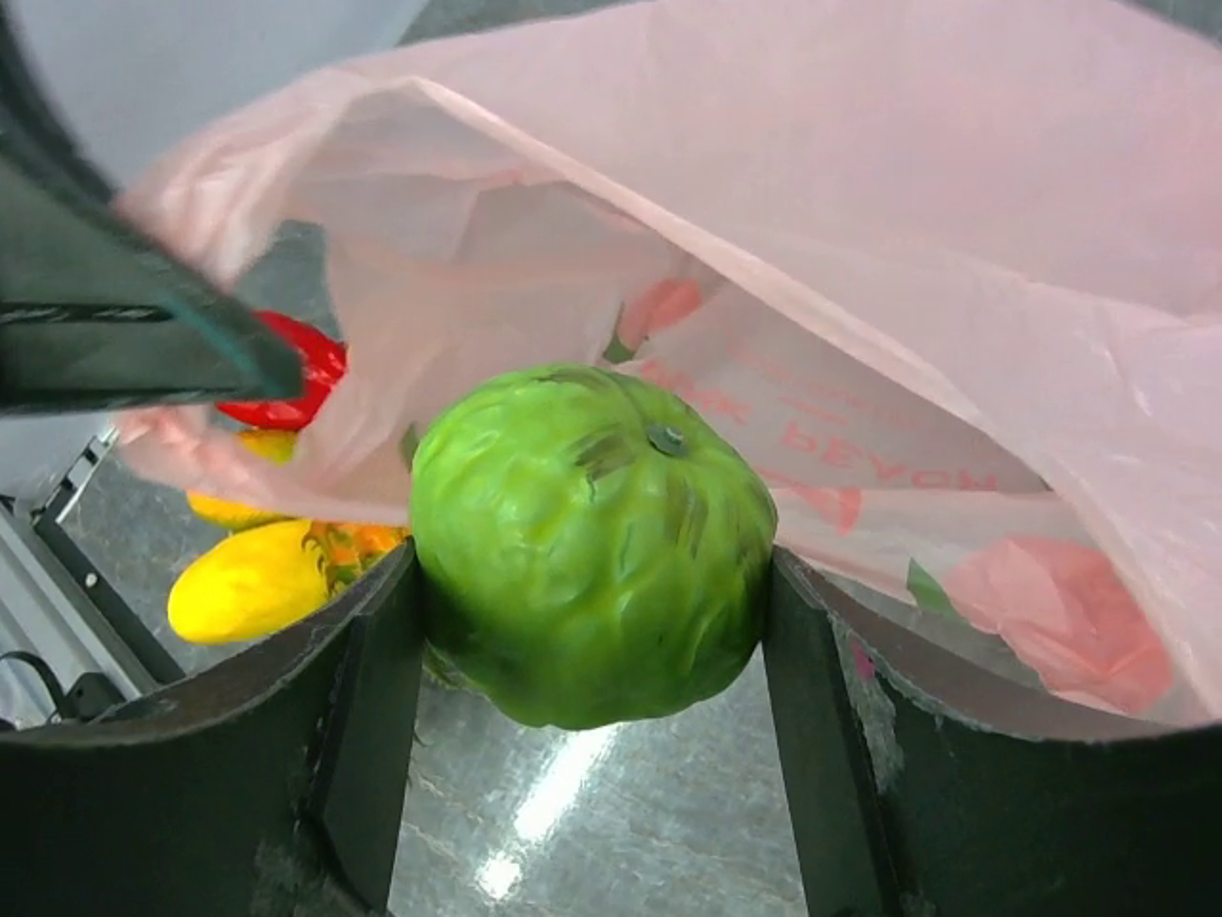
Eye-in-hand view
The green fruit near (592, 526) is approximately 6 cm in width.
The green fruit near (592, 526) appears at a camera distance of 12 cm.
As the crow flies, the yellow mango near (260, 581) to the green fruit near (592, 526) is 35 cm.
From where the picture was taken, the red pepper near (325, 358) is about 44 cm away.
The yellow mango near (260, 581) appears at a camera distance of 40 cm.
